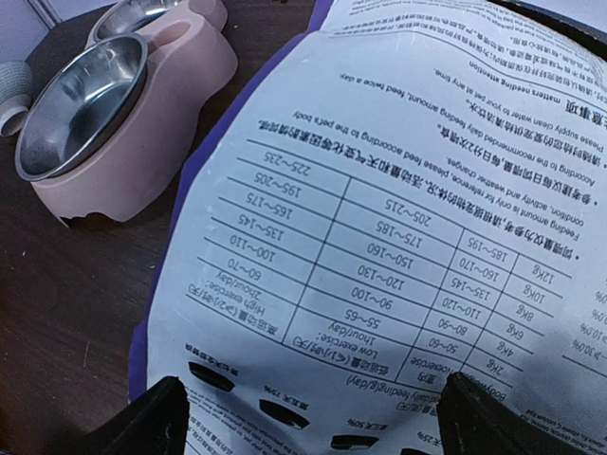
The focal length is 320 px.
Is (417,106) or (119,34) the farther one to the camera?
(119,34)

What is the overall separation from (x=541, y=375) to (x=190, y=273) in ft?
0.395

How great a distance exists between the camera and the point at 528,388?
0.079 m

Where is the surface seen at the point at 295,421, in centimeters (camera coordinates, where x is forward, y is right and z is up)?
(9.5, -0.4, -6.6)

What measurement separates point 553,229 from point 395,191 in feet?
0.180

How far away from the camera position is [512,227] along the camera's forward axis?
3.39 inches

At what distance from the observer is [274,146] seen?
9.5cm

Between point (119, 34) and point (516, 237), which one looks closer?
point (516, 237)

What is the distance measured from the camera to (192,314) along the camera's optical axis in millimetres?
99

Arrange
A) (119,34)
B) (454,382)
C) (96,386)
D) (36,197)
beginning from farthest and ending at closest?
(36,197) > (119,34) > (96,386) > (454,382)

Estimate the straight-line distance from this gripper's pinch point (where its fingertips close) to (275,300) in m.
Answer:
0.034

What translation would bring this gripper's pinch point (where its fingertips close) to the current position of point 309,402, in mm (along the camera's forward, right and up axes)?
(1, -1, -3)

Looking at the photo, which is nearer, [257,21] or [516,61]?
[516,61]

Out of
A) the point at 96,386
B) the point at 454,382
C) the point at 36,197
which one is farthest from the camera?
the point at 36,197

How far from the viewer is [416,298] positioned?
3.51 inches

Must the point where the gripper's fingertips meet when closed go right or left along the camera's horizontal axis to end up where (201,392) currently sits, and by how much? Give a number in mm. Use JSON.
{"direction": "left", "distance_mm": 41}

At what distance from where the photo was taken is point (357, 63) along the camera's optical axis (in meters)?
0.095

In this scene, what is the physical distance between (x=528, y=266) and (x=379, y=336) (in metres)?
0.052

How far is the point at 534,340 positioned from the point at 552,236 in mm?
34

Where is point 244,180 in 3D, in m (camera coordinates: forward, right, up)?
(0.096, -0.019, 0.014)

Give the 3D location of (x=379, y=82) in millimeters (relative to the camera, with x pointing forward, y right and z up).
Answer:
(92, 22, 45)

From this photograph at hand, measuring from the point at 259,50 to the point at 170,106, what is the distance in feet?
0.356

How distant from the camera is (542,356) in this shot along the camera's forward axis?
78 mm

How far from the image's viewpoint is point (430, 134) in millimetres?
90

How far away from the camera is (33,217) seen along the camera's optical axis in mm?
228

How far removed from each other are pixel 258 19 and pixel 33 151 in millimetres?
250

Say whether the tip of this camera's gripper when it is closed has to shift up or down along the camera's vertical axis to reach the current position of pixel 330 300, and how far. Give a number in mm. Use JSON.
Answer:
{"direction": "up", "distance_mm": 33}
